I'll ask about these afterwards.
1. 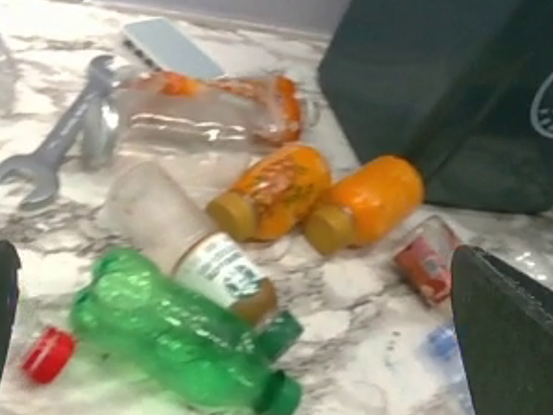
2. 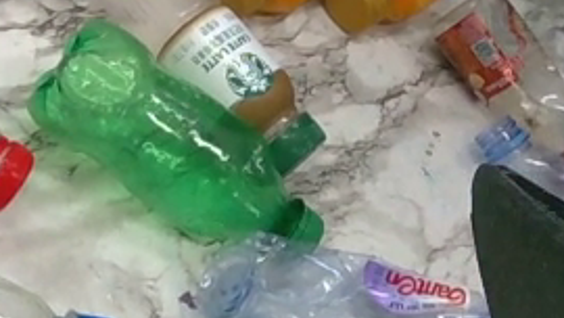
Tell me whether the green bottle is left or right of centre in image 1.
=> Left.
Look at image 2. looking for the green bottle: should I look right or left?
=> Left.
